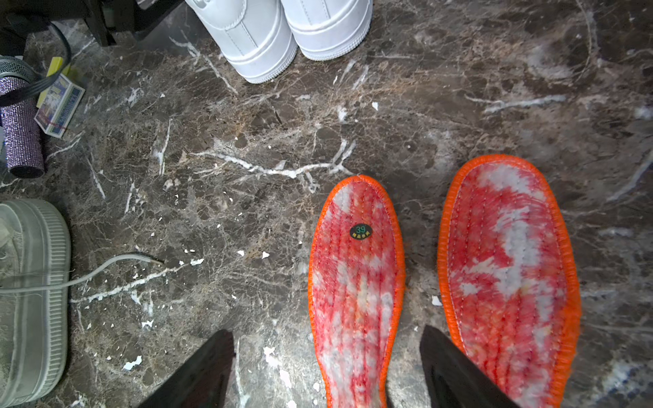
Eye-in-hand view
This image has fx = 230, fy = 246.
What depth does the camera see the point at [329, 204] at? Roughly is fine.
approx. 199 millimeters

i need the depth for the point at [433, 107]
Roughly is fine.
approx. 188 millimeters

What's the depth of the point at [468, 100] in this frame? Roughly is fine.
approx. 180 millimeters

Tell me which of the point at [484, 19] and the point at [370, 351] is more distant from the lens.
the point at [484, 19]

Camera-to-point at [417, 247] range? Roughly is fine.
approx. 178 millimeters

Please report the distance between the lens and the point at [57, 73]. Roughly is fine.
approx. 380 millimeters

